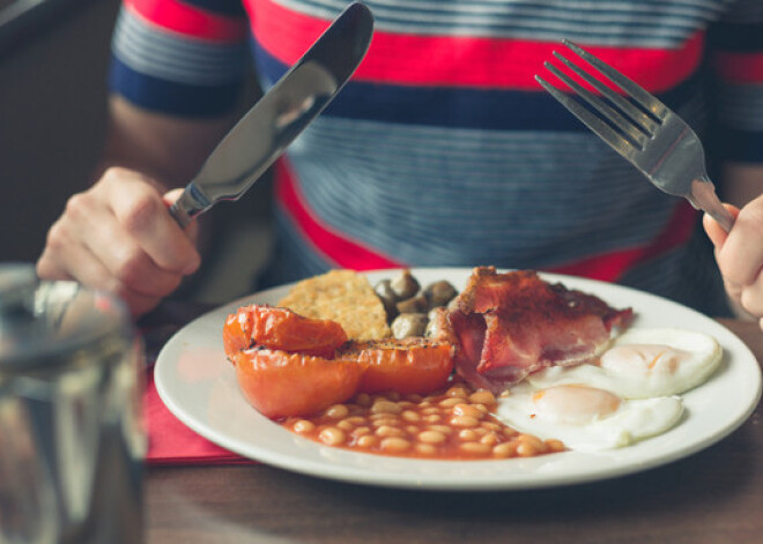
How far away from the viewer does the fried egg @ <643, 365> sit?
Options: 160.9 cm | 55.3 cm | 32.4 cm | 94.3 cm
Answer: 55.3 cm
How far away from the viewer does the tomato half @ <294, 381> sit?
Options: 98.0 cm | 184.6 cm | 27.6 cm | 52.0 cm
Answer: 52.0 cm
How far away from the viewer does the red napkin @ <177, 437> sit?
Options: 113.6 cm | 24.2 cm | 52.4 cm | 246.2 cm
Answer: 52.4 cm
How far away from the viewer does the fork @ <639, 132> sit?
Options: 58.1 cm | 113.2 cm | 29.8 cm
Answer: 58.1 cm
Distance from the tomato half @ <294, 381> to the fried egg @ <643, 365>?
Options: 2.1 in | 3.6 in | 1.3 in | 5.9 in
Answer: 5.9 in
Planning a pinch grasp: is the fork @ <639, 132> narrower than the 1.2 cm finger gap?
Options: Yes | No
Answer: No
